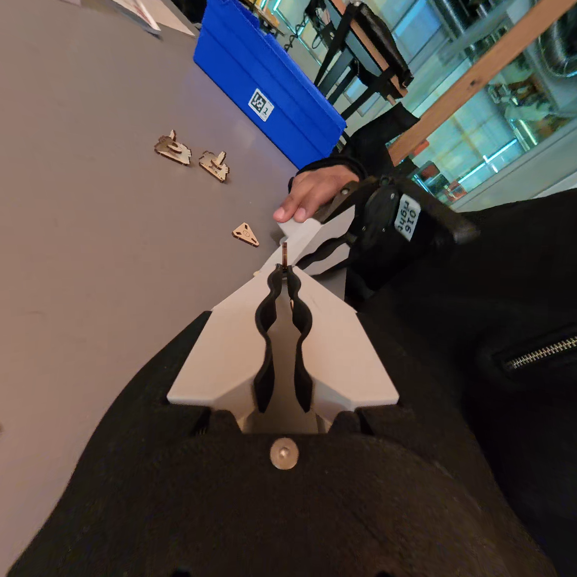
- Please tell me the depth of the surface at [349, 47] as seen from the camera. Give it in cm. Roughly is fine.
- 133 cm.
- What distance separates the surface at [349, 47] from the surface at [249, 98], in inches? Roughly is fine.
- 55 in.
